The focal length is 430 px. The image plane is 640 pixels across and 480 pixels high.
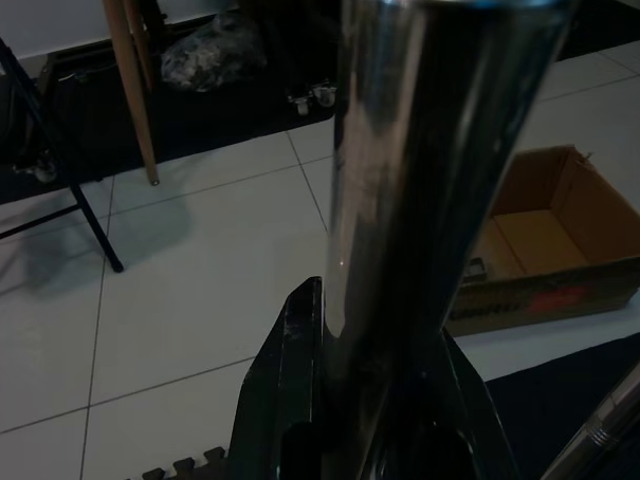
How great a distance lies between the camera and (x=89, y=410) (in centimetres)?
85.6

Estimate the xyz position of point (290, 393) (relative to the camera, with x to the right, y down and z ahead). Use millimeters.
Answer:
(-4, 22, 62)

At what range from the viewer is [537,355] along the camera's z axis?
826 millimetres

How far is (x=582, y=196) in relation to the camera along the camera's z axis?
91.7cm

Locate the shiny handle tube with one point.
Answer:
(416, 220)

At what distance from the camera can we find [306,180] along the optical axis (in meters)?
1.240

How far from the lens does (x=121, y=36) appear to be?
3.509 ft

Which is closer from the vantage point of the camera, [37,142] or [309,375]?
[309,375]

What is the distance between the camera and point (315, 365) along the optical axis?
6.7 centimetres

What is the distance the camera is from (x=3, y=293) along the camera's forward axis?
108.4 cm

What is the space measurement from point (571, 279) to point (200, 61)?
1435 millimetres

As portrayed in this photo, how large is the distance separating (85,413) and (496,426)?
0.985 meters

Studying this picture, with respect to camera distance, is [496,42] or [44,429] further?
[44,429]

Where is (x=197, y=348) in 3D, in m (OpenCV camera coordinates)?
(-0.262, 0.234, 0.914)

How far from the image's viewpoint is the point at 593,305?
2.736 feet

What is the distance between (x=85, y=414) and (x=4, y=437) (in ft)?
0.514

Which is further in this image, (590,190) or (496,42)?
(590,190)

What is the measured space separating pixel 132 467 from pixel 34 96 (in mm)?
865
